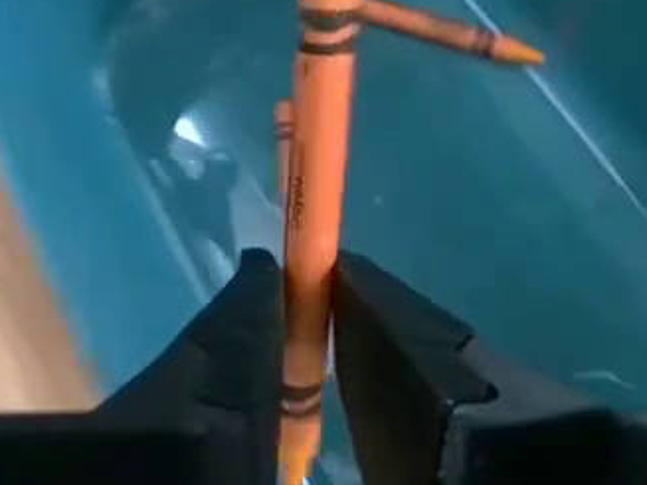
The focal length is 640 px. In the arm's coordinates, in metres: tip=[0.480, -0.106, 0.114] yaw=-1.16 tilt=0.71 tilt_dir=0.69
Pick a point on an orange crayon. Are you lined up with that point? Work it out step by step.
Orange crayon: pixel (309, 169)
Where the gripper would land if it went straight down: (314, 278)
Error right in the picture: about 0.002 m
Error up in the picture: about 0.013 m
Picture right, in the arm's axes = (cos(yaw), sin(yaw)) = (cos(-1.16), sin(-1.16)) = (0.399, -0.917)
Picture up, in the arm's axes = (-sin(yaw), cos(yaw)) = (0.917, 0.399)
Move = error right * picture right + error up * picture up = 0.002 * (0.399, -0.917) + 0.013 * (0.917, 0.399) = (0.013, 0.003) m
Goal = tip + move = (0.480, -0.106) + (0.013, 0.003) = (0.493, -0.103) m
Distance to move = sqrt(0.013^2 + 0.003^2) = 0.013 m
Lined up (within 0.02 m)? 0.013 < 0.02, so yes
